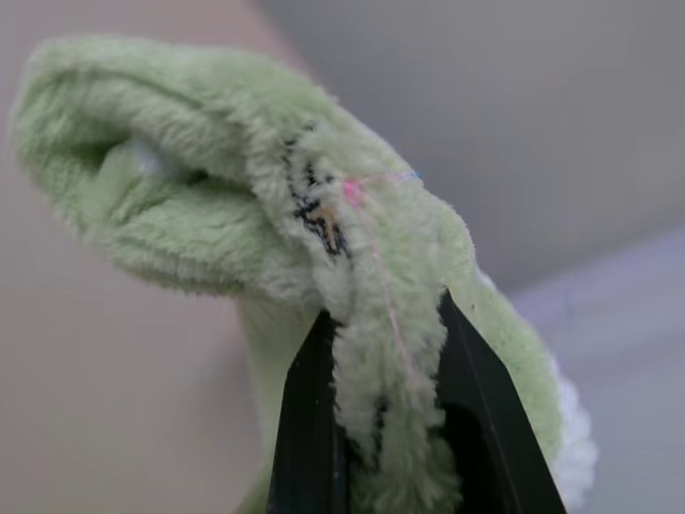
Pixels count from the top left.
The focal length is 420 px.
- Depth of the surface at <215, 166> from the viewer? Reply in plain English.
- Roughly 6.8 centimeters.
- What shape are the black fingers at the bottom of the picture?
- They are long and taper to pointed tips.
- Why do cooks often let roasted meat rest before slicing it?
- So it keeps its juices
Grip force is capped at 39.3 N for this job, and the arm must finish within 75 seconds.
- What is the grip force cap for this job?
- The grip force is capped at 39.3 N.
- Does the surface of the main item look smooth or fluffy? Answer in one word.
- Fluffy
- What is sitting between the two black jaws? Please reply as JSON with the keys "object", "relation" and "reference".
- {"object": "green plush item", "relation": "between", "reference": "black gripper jaws"}
